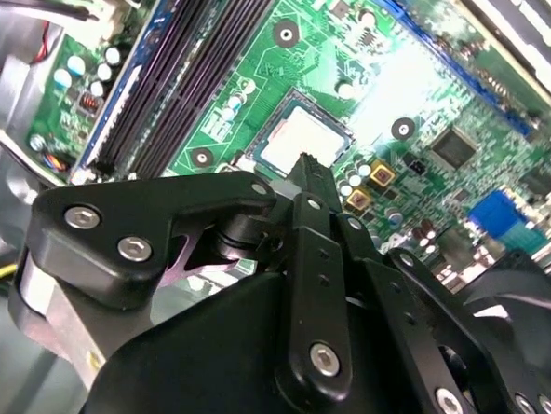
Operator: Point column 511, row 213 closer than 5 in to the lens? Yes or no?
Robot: No
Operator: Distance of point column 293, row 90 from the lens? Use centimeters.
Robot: 17.6 cm
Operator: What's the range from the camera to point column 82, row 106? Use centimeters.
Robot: 17.6 cm
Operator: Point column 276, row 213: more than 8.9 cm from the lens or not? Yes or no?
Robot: Yes
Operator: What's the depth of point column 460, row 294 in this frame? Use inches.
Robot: 7.0 in
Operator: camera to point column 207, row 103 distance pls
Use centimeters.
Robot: 18.1 cm
